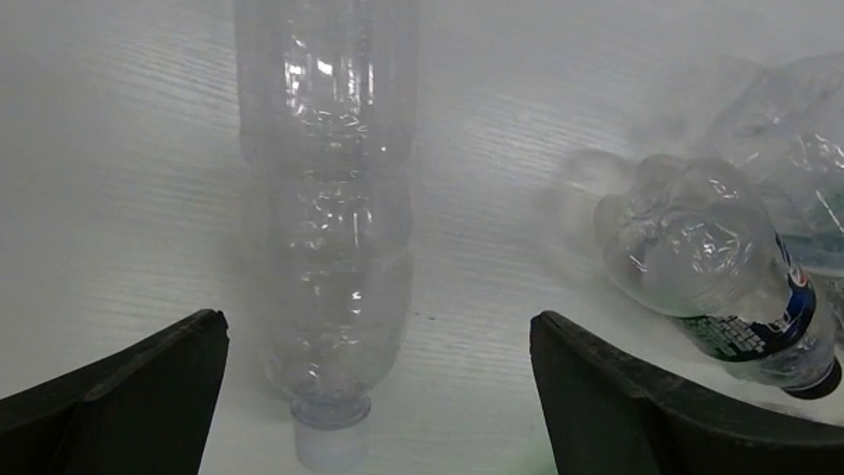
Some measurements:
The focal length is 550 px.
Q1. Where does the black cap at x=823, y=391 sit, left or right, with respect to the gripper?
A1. The black cap at x=823, y=391? right.

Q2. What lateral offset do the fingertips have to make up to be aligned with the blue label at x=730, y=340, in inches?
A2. My estimate is 5.6 in to the right.

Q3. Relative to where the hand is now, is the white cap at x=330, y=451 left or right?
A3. It's left for the white cap at x=330, y=451.

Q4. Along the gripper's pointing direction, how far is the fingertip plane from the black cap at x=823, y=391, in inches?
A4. Roughly 1.3 in.

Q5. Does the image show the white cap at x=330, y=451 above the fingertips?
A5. No.

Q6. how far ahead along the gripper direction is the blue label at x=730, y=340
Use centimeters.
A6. Roughly 3.3 cm ahead of the tips.

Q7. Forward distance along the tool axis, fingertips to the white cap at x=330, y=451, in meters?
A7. 0.011 m along the approach axis.

